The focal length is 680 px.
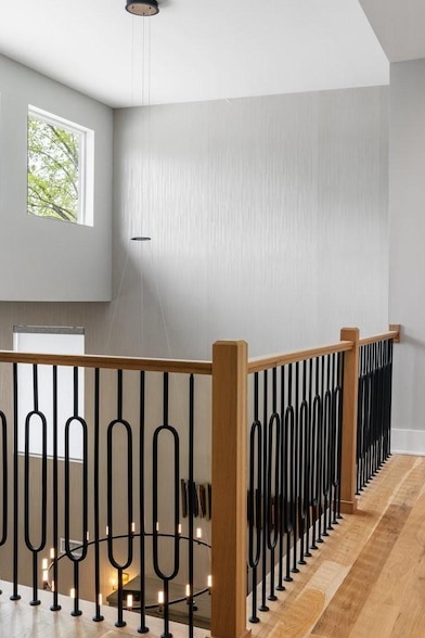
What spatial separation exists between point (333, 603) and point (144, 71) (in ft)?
15.4

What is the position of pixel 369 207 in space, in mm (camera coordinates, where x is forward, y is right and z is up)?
(5945, 1382, 980)

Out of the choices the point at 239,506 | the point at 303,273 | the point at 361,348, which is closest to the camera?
the point at 239,506

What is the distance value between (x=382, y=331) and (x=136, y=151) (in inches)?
119

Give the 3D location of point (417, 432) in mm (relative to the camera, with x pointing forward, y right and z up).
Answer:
(4576, 1393, -767)

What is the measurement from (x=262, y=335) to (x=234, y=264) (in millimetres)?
735

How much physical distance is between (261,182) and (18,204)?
220cm

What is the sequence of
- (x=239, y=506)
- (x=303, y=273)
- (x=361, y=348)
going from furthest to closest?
(x=303, y=273) > (x=361, y=348) > (x=239, y=506)

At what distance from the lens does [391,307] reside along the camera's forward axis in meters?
4.66

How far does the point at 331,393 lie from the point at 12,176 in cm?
367

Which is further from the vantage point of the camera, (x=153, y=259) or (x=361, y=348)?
(x=153, y=259)

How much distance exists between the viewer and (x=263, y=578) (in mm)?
2391

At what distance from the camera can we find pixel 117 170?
6.95 meters

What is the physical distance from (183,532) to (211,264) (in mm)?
2696

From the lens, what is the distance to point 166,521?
6.75 metres

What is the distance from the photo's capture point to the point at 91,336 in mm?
6990

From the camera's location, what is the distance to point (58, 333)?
22.9 feet

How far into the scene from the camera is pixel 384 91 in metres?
5.90

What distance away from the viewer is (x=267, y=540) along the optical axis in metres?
2.43

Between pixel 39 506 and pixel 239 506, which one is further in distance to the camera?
pixel 39 506

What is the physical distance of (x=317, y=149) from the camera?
20.1ft

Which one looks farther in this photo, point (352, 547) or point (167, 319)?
point (167, 319)

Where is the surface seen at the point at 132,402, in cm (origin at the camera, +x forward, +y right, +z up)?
(669, -78, -81)
